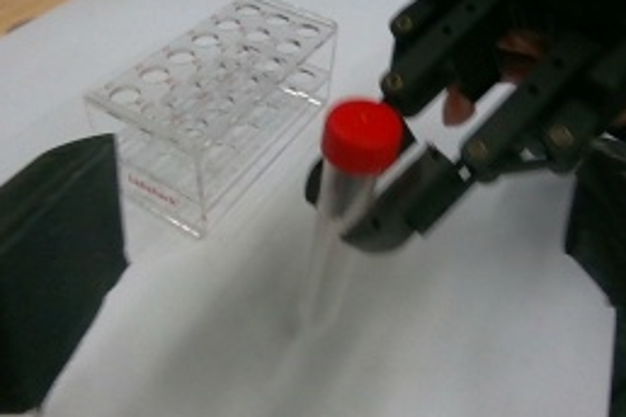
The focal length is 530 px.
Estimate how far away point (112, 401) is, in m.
0.24
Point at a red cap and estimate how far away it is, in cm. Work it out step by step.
Location: (362, 136)
Endpoints: (323, 136), (401, 136)
Size in the image = 401 - 323 = 78 px
Real size ≈ 2.1 cm
Depth = focal length × real size / size in the image = 530 × 2.1 / 78 = 14.3 cm
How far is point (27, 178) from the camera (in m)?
0.08
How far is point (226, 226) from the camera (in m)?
0.32
